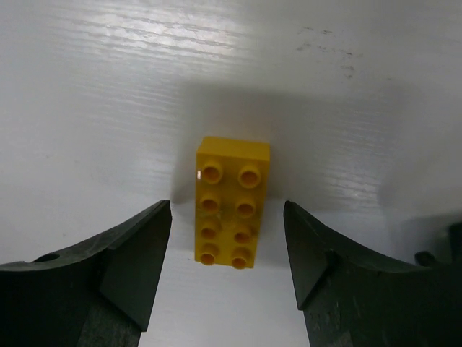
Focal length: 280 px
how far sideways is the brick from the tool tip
4 millimetres to the right
